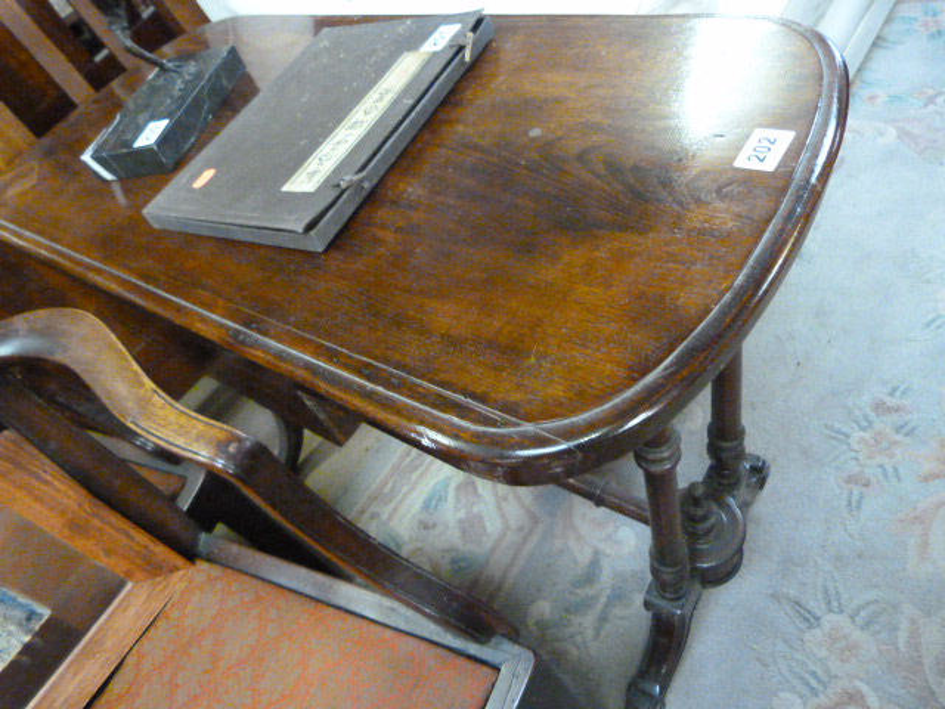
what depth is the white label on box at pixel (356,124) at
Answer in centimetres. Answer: 87.3 cm.
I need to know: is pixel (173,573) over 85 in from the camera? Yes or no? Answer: No
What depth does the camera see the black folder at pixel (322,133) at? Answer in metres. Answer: Somewhere near 0.884 m.
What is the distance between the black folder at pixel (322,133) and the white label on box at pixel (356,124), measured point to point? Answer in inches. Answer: Roughly 1.5 in in a straight line.
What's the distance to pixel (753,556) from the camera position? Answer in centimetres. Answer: About 114.0 cm.
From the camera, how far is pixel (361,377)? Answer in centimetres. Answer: Around 70.2 cm.
